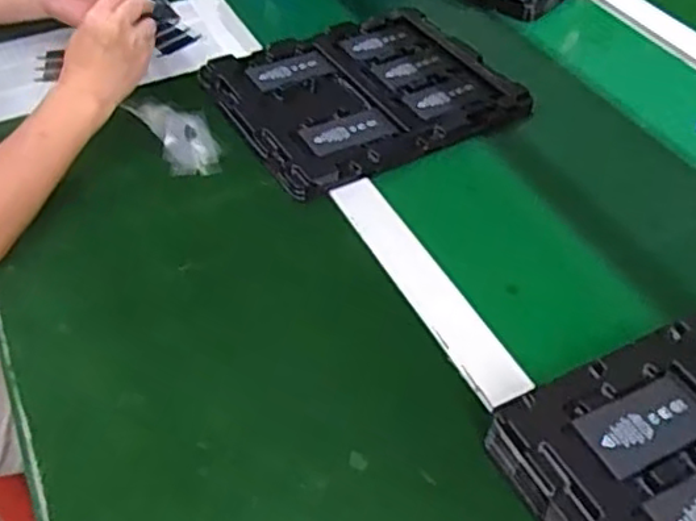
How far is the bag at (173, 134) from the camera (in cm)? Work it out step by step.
Edge pixels: (150, 101), (207, 175)
True size ≈ 9.0 cm
Size in pixels = √((207 - 150)² + (175 - 101)²) = 93 px
Focal length ≈ 800 px
Distance from the camera = focal length × true size / size in pixels = 800 × 9.0 / 93 = 77.4 cm
